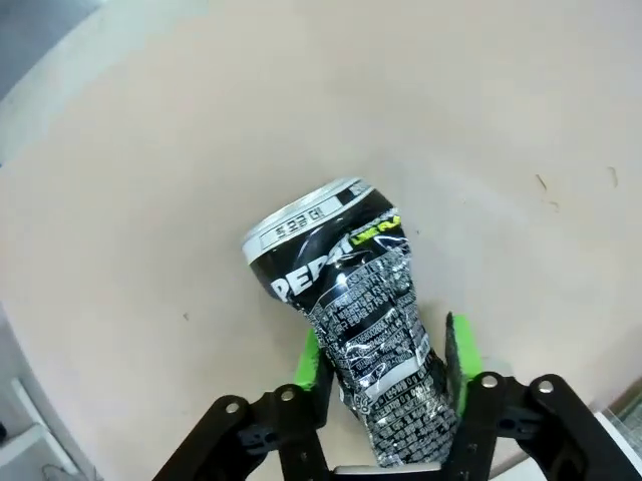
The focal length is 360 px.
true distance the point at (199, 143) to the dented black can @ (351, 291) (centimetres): 10.6
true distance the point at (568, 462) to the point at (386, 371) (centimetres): 7.4
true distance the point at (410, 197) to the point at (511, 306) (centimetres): 7.8
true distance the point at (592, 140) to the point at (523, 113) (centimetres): 5.1
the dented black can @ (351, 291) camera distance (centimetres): 12.2
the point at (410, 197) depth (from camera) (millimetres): 167
